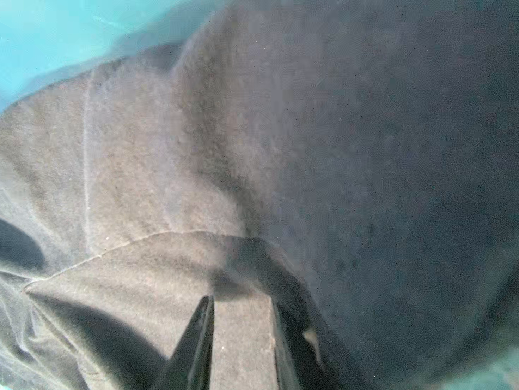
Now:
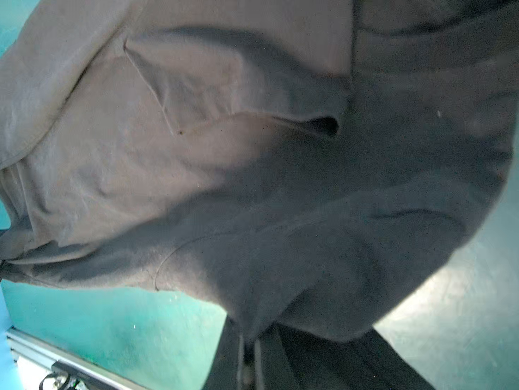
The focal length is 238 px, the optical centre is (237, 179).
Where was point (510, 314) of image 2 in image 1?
out of view
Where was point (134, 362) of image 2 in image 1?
out of view
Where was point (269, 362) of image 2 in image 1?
on the gripper
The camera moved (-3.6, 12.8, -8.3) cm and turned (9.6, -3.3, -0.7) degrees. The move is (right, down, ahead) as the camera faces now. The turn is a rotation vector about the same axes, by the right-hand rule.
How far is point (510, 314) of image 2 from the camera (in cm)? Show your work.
Same point in image 1: out of view, so can't triangulate
Depth ≈ 14.6 cm
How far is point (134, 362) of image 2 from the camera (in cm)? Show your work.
Same point in image 1: out of view, so can't triangulate
Depth ≈ 34.3 cm
